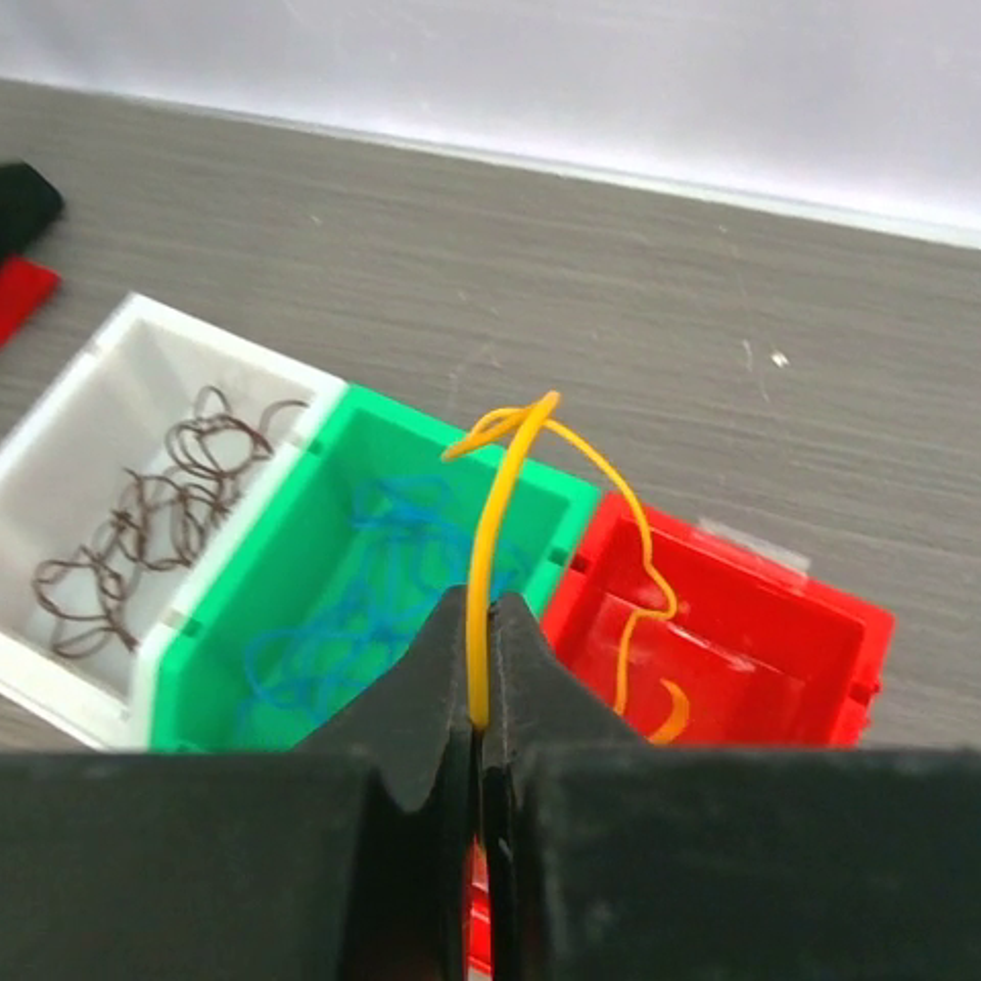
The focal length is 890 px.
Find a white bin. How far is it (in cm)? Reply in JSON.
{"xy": [33, 501], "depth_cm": 39.7}
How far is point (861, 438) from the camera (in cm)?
45.3
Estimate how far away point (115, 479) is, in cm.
43.8
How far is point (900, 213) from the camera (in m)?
0.519
